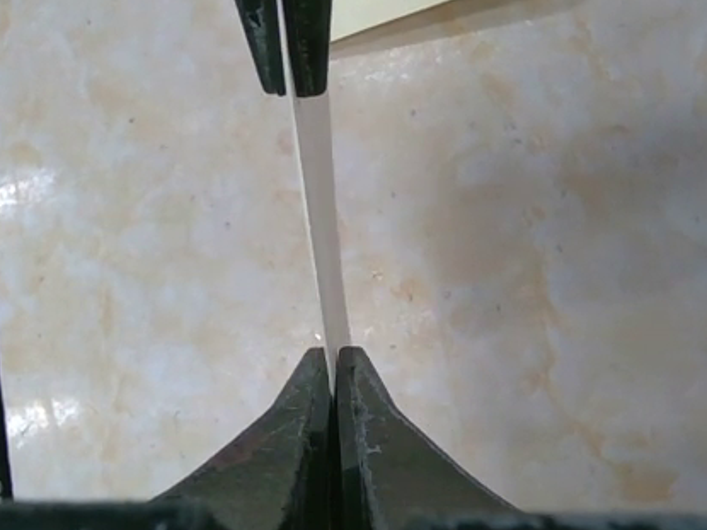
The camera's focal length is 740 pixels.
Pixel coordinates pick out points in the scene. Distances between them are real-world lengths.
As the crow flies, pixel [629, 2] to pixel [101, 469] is 30.2 centimeters.
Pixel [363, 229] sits 31.2 centimeters from the camera.
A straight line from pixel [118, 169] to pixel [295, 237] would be 10.0 centimeters long.
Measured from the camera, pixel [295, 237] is 32.1 centimeters away.
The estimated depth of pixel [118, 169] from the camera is 35.4 centimeters.
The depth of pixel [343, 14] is 32.6 centimeters.
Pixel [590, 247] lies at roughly 28.4 centimeters from the camera.
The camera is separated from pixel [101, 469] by 33.5 centimeters.
